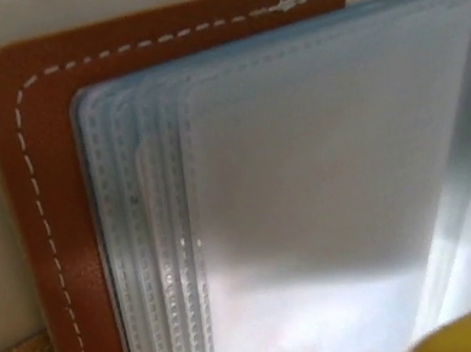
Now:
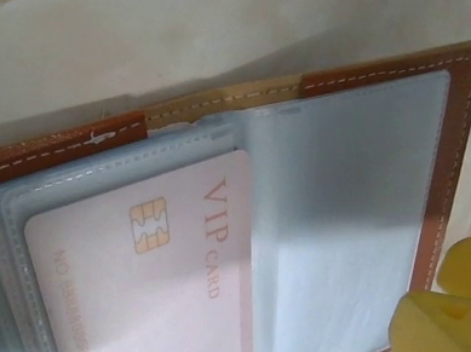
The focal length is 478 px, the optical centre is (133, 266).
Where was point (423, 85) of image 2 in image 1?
out of view
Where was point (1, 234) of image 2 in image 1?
[159, 142]
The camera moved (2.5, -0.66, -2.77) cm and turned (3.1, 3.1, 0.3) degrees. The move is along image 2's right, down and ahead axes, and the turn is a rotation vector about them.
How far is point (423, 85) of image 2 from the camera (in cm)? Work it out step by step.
Same point in image 1: out of view, so can't triangulate
Depth ≈ 12.2 cm
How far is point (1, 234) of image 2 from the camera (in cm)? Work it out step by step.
Same point in image 1: (159, 142)
Lens distortion: small
Corrected for the turn = (159, 142) rotated by (-3.1, -3.1, -0.3) degrees = (132, 169)
Disparity in x = 132 - 1 = 131 px
Pixels from centre = 132 - 133 = -1 px
Depth = (focal length × move right - pixels from centre × move ahead) / disparity = (478 × 2.5 - (-1) × (-2.77)) / 131 = (1195 - 2.77) / 131 = 1192.23 / 131 = 9.1 cm
